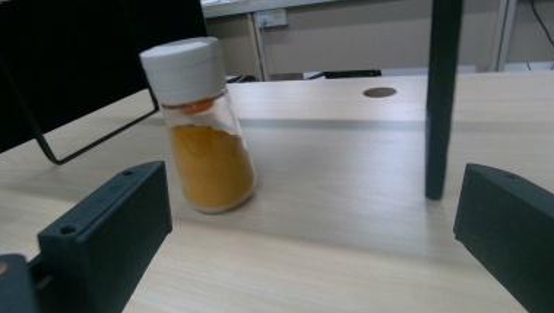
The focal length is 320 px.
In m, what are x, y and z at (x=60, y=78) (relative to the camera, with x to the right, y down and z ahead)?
(-0.863, -0.313, 1.268)

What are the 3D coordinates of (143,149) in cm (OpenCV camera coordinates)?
(-15.5, -0.8, 37.3)

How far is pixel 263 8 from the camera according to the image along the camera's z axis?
1.619 metres

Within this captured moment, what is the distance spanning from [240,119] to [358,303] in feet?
0.972

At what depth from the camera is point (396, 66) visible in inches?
60.92

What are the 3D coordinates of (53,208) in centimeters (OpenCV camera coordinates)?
(-20.1, 4.7, 28.8)

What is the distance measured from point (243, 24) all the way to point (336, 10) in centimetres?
51.6

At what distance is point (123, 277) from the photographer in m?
0.071

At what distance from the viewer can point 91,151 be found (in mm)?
395

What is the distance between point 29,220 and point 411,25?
156.5 cm

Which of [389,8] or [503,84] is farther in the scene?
[389,8]

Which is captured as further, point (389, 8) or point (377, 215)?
point (389, 8)

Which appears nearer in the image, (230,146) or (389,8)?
(230,146)

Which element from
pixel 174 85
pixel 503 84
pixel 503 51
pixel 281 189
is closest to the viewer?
pixel 174 85

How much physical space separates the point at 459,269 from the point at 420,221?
0.040 meters

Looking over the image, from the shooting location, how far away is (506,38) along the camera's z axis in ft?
4.364

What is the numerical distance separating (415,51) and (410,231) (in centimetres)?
151.1

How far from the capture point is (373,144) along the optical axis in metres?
0.297

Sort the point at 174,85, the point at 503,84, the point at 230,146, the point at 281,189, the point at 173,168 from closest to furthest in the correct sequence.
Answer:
the point at 174,85 → the point at 230,146 → the point at 281,189 → the point at 173,168 → the point at 503,84

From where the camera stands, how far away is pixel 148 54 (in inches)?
7.65

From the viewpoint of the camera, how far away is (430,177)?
0.205 metres

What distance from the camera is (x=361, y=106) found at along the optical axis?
1.264 ft

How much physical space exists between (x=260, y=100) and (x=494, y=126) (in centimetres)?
29.3
